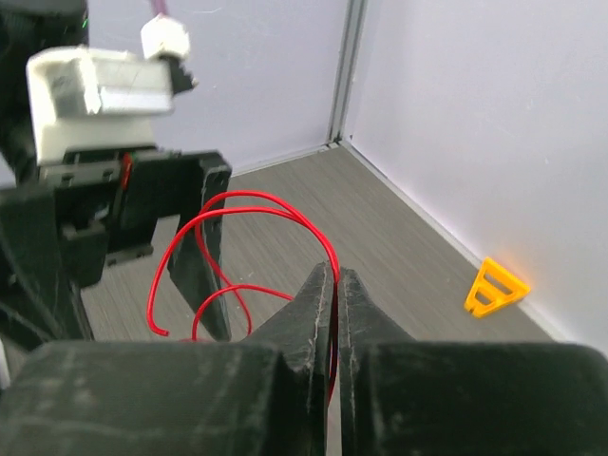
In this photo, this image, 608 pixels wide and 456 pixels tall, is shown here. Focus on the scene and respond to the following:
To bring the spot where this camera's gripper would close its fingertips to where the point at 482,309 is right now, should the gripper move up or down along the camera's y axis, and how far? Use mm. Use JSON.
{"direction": "down", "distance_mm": 119}

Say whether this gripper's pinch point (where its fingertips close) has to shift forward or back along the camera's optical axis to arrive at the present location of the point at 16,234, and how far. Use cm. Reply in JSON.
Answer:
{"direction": "forward", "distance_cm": 4.3}

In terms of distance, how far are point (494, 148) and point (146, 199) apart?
604mm

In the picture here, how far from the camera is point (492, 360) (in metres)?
0.032

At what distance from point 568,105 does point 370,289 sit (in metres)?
0.408

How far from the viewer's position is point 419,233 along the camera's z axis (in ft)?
2.624

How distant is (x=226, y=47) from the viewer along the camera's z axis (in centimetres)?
75.9

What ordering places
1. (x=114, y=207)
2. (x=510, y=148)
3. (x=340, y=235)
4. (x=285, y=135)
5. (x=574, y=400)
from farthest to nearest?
(x=285, y=135) > (x=340, y=235) > (x=510, y=148) > (x=114, y=207) > (x=574, y=400)

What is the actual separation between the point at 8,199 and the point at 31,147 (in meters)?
0.078

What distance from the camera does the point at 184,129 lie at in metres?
0.823

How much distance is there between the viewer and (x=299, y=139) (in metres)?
0.995

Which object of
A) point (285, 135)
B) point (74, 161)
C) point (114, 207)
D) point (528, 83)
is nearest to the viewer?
point (74, 161)

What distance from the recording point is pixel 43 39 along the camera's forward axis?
23.1 centimetres

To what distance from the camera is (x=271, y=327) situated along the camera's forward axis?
9.1 centimetres

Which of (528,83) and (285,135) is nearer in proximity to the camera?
(528,83)

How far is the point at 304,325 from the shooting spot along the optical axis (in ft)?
0.300

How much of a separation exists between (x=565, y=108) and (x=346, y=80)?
19.53 inches

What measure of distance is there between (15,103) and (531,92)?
0.625 m

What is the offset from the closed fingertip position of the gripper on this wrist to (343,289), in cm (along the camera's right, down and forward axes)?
(0.0, 0.0, -3.1)

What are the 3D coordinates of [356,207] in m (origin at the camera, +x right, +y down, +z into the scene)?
(0.110, -0.042, 0.835)

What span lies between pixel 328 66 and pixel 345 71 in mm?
42

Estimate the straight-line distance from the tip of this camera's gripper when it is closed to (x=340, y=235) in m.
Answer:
0.631

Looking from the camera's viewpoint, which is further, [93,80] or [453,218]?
[453,218]

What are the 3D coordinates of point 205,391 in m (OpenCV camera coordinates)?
(-0.008, 0.013, 0.033)

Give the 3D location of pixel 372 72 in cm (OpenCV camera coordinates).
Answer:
(14.9, -33.2, 86.8)

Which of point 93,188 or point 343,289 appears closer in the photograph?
point 343,289

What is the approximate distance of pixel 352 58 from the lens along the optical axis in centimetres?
89.4
